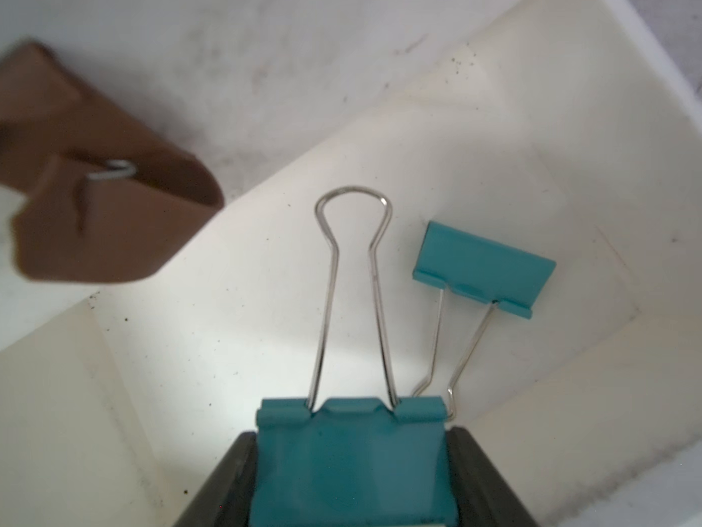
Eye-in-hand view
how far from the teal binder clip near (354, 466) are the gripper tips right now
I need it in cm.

1.3 cm

